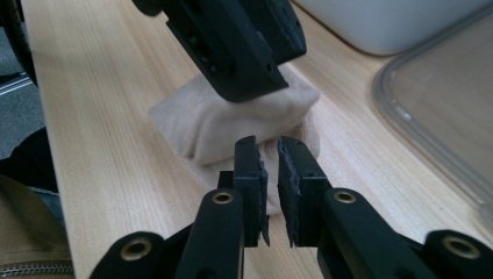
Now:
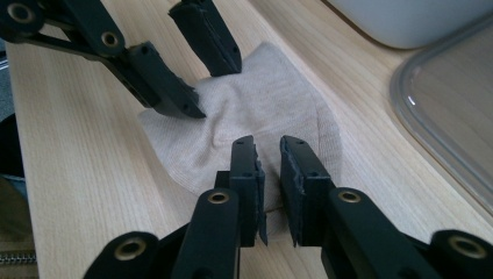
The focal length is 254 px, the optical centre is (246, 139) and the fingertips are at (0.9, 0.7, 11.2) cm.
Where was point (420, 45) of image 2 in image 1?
[398, 51]
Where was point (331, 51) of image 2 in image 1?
[321, 59]
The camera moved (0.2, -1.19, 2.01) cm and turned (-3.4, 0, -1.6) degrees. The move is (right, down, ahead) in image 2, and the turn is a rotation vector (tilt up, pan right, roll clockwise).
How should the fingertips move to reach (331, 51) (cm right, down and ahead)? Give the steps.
Match in image 1: (321, 59)
Lens distortion: small
Without the rotation = (321, 59) rotated by (3.4, 0, 1.6) degrees = (325, 44)
Parallax in y = 44 - 51 = -7 px, too small to triangulate
Depth ≈ 16.7 cm
Right of the camera = (x - centre x) × depth / focal length = (331 - 246) × 16.7 / 254 = 5.6 cm
Down from the camera = (y - centre y) × depth / focal length = (51 - 139) × 16.7 / 254 = -5.8 cm
From the fingertips = (right, down, depth) - fingertips = (5.6, -5.8, 16.7) - (0.9, 0.7, 11.2) = (4.7, -6.5, 5.5) cm
Between the fingers? no
